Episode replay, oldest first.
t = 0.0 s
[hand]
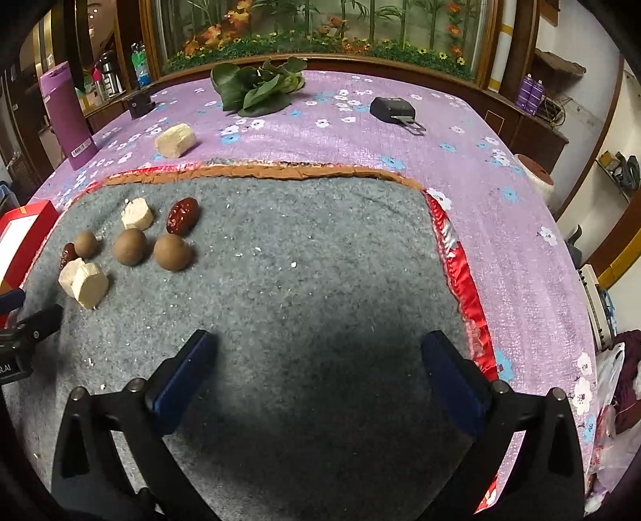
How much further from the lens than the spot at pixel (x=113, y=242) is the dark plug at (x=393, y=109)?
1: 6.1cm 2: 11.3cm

2

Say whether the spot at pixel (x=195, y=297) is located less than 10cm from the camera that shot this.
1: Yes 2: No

2

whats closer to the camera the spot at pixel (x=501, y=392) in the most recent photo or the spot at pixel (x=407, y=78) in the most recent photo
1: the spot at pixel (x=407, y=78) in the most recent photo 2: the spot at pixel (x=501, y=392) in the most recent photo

2

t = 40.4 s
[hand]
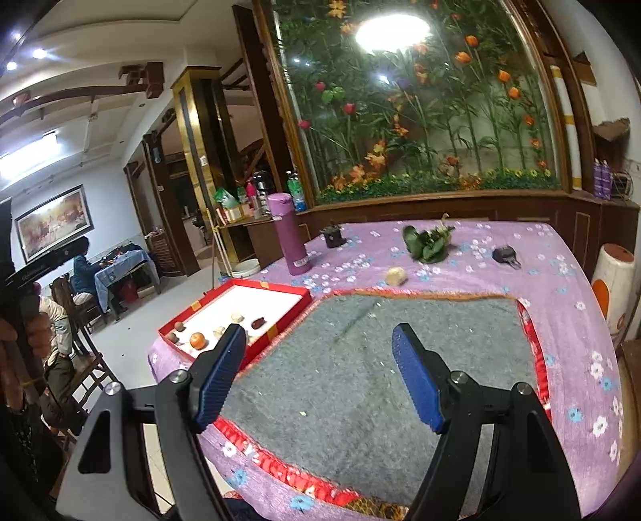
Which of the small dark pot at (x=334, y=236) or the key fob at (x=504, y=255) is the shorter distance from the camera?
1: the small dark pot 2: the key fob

2

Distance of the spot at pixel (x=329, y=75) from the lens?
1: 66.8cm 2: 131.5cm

2

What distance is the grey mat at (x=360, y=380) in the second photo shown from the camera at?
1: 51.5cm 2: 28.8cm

2

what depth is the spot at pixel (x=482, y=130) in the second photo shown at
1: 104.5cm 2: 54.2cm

1

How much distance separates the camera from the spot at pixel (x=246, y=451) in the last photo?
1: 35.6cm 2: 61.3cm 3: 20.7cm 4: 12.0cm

3

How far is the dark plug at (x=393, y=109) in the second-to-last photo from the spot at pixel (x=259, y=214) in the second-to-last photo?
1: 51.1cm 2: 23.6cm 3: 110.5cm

2

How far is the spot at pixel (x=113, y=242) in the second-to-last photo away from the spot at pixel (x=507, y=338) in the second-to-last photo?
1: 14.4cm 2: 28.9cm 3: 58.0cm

2

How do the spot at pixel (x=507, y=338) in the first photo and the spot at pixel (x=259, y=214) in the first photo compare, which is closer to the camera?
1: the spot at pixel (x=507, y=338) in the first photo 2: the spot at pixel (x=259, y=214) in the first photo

1

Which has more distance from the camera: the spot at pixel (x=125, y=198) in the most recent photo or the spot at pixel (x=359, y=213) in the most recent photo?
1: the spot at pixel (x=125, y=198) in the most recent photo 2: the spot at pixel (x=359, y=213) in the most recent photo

1

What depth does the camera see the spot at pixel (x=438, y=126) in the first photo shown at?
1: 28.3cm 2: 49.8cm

1

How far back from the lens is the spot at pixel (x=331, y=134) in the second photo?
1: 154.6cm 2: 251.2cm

1

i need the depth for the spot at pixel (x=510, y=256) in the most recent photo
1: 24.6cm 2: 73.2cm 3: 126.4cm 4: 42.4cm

4

